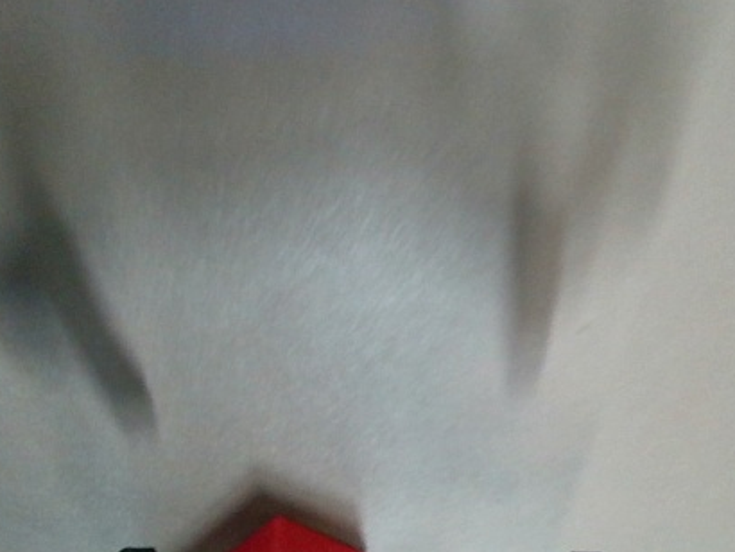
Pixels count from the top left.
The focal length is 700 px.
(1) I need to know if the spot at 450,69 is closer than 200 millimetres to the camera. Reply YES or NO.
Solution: YES.
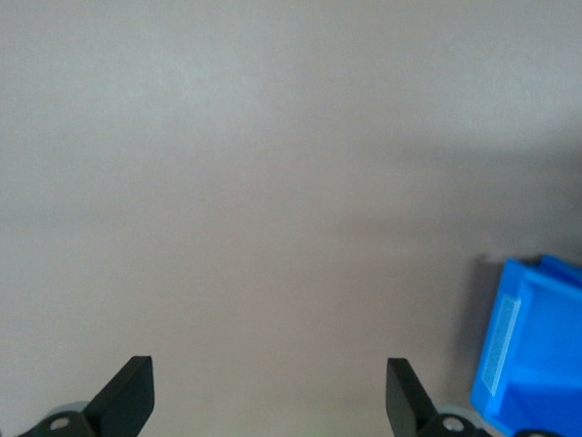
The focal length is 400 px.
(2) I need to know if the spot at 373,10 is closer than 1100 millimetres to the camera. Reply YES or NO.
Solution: YES.
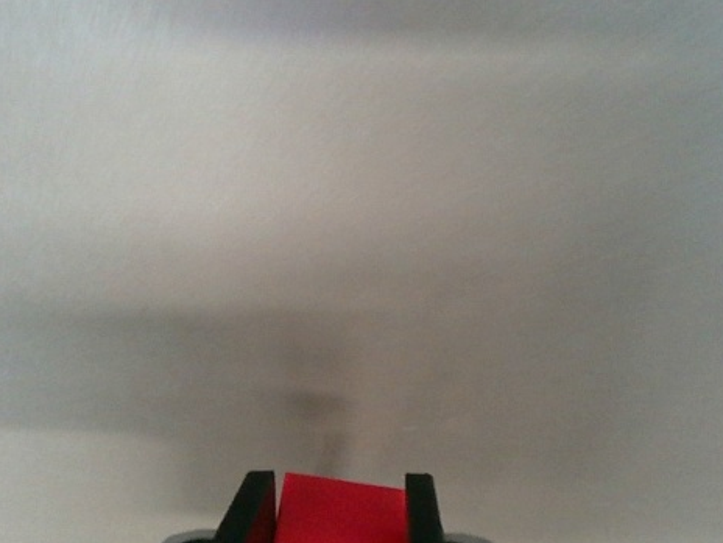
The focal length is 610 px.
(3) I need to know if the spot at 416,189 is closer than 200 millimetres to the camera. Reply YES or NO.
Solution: YES.
